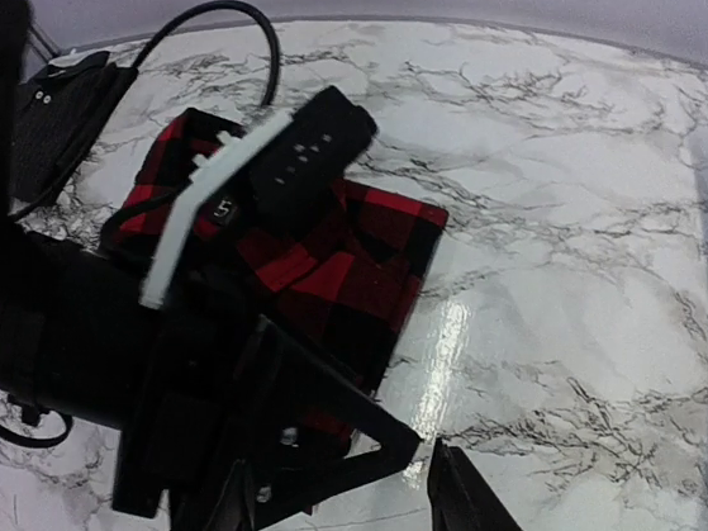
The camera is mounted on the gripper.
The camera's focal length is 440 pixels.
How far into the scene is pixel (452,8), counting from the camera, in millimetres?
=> roughly 410 mm
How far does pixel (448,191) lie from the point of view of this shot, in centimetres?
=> roughly 31.8 cm
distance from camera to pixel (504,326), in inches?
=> roughly 10.6 in
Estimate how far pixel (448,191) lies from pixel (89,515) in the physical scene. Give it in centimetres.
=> roughly 37.6 cm
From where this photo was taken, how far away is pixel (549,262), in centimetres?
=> roughly 28.0 cm
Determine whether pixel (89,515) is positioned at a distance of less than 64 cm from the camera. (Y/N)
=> Y
